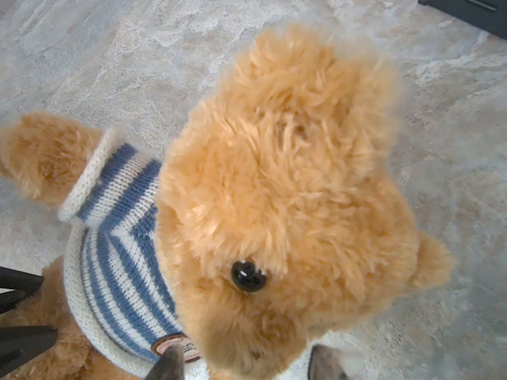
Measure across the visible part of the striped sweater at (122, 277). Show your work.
Physical size ~ 12.3 cm
Opposite edges: (98, 146), (140, 375)
Size in pixels = sqrt((140 - 98)**2 + (375 - 146)**2) = 233 px
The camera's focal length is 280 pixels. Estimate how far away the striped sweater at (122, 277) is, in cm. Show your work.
Depth = focal length * physical size / size in pixels = 280 * 12.3 / 233 = 14.8 cm
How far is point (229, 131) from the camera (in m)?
0.09
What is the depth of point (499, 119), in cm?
22.0
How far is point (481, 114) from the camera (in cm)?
22.4
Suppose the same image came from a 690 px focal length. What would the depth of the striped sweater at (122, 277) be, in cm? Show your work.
Depth = focal length * physical size / size in pixels = 690 * 12.3 / 233 = 36.4 cm
